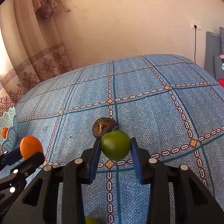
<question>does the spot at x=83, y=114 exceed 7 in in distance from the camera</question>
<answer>yes</answer>
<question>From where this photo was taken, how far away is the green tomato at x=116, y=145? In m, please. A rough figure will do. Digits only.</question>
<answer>0.10</answer>
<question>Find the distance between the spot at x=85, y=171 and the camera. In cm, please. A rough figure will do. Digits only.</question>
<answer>7</answer>
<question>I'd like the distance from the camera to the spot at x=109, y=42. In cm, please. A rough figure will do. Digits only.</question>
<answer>90</answer>
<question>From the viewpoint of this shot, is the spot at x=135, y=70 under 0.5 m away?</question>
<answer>yes</answer>
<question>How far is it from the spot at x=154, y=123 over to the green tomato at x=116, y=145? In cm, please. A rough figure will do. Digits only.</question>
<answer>9</answer>
